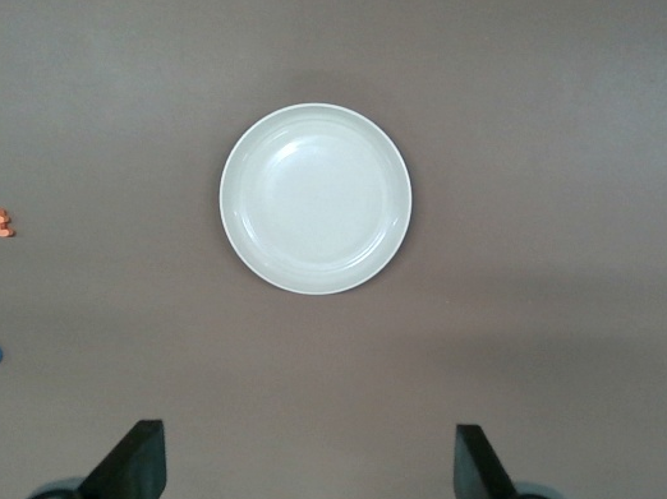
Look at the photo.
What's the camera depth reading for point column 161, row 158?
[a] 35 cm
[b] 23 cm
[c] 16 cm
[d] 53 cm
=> d
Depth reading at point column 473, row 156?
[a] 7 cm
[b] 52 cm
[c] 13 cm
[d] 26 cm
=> b
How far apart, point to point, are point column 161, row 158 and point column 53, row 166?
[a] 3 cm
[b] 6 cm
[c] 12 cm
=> c
